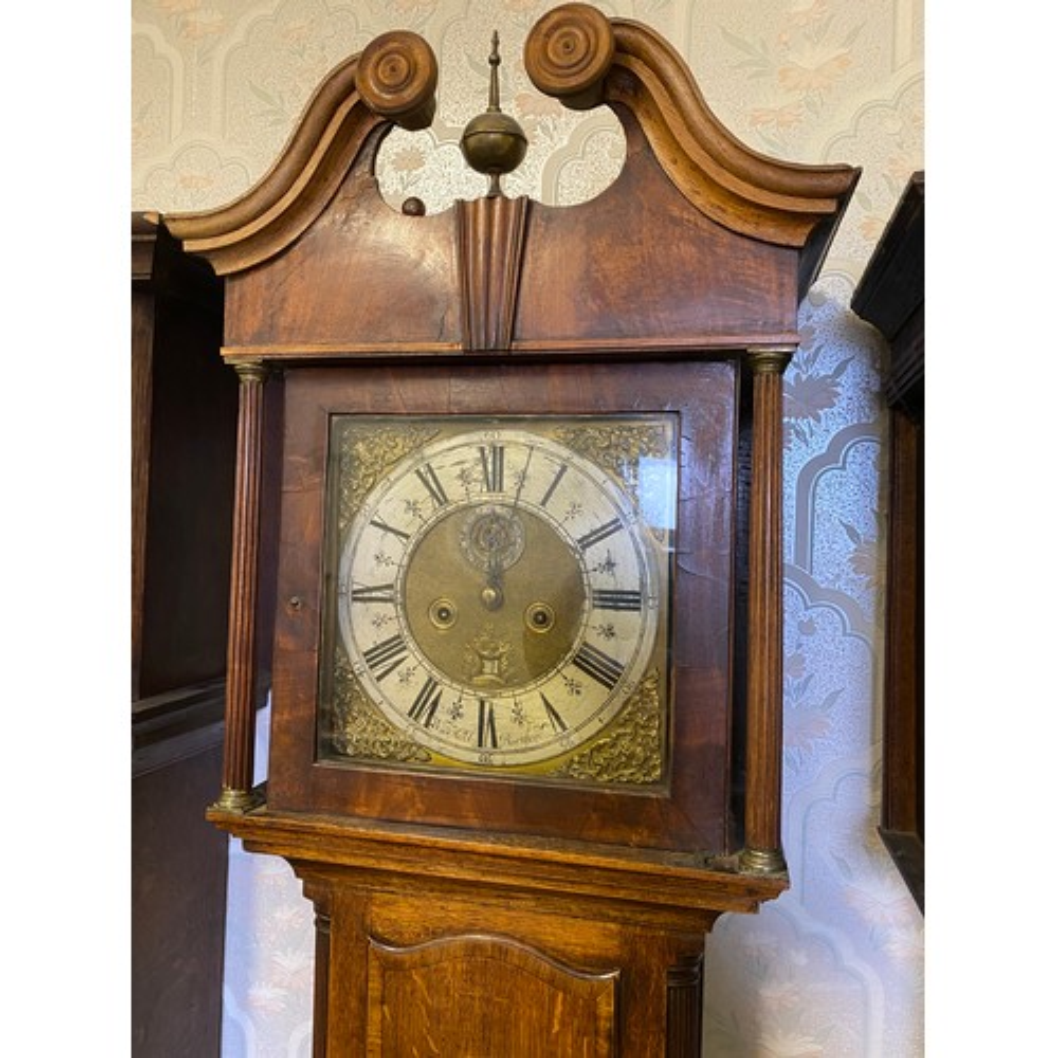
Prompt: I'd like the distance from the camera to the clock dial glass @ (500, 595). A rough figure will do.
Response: ~114 centimetres.

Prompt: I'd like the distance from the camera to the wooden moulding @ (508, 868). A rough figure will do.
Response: ~112 centimetres.

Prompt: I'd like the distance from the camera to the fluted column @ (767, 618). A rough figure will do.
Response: ~108 centimetres.

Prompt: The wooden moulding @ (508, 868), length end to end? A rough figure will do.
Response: ~51 centimetres.

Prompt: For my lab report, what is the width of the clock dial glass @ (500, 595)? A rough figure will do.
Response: ~31 centimetres.

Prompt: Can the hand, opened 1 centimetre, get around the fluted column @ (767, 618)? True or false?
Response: False.

